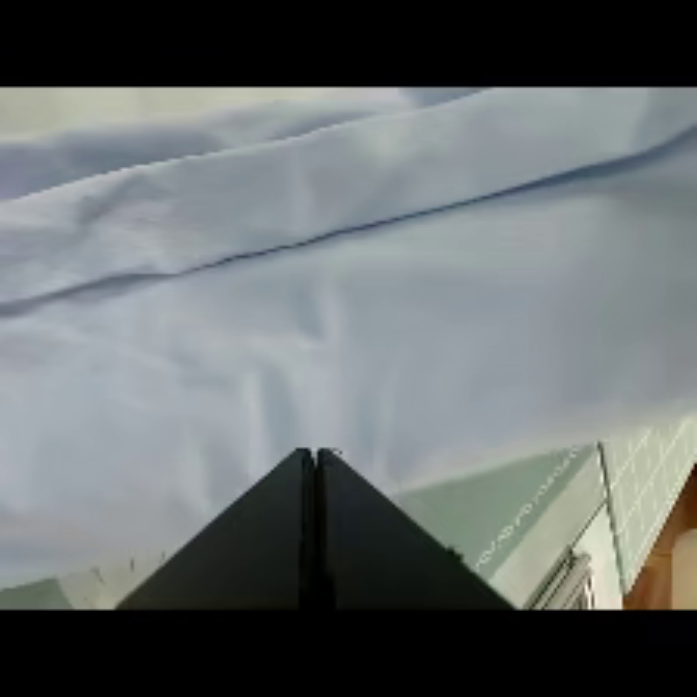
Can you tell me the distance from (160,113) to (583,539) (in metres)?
0.538

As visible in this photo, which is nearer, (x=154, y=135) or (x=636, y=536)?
(x=154, y=135)

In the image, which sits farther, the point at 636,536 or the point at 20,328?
the point at 636,536

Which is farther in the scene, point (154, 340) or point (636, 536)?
point (636, 536)

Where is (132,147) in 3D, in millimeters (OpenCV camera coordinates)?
(-82, -91, 319)

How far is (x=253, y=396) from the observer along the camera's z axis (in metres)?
0.357

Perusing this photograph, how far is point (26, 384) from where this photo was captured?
0.278 meters

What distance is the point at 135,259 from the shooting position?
12.46 inches

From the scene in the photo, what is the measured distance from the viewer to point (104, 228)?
1.004ft

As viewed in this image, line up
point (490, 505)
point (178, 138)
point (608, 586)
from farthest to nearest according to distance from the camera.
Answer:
point (608, 586)
point (490, 505)
point (178, 138)

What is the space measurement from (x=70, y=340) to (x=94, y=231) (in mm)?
46

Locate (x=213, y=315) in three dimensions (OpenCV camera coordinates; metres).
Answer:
(-0.051, -0.021, 0.345)

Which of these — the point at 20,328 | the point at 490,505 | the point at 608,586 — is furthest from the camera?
the point at 608,586

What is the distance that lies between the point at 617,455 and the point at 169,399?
0.567 meters

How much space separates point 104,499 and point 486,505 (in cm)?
32.2

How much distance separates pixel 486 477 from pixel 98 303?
338 mm

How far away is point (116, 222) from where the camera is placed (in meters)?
0.310

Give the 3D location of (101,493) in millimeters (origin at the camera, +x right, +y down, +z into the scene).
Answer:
(-89, 53, 299)

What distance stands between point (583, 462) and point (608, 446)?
0.230 ft

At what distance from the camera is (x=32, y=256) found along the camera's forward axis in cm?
28.3

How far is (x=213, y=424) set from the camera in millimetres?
342

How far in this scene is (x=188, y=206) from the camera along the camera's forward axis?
1.106 feet

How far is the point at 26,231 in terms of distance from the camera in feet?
0.921
